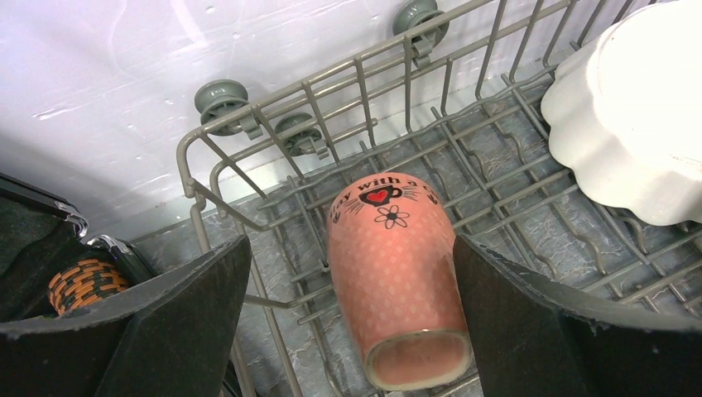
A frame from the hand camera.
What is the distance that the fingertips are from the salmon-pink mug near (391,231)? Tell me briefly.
The salmon-pink mug near (391,231) is located 17 mm from the end effector's fingertips.
